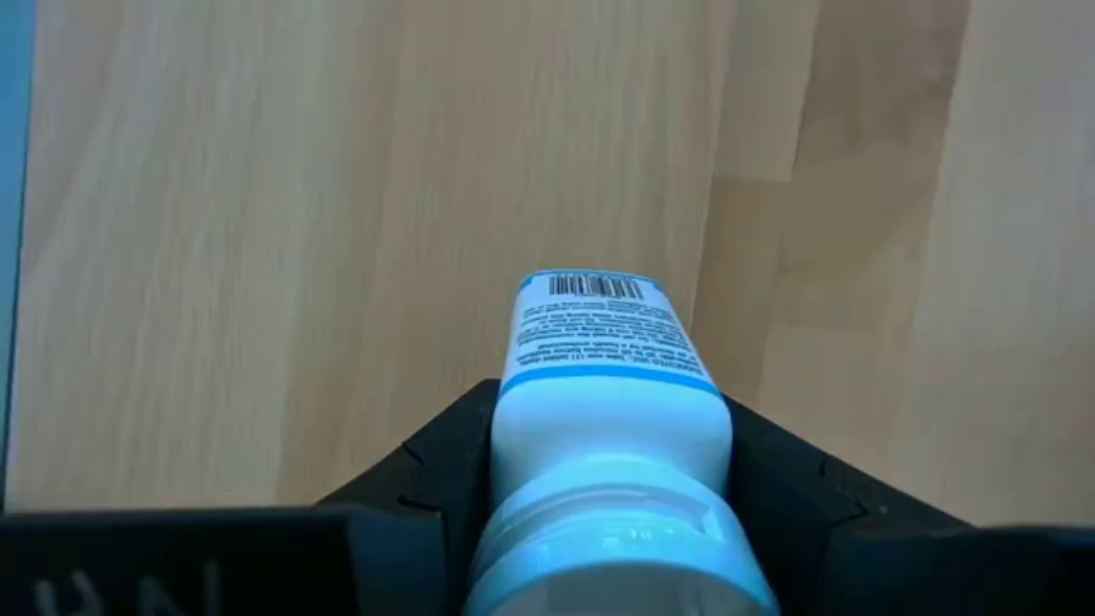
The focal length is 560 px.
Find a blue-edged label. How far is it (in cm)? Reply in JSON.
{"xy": [599, 327], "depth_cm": 9.7}
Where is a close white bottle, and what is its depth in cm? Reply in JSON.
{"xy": [613, 539], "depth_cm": 6.2}
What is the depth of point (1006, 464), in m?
0.186
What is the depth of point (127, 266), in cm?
16.7
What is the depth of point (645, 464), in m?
0.072
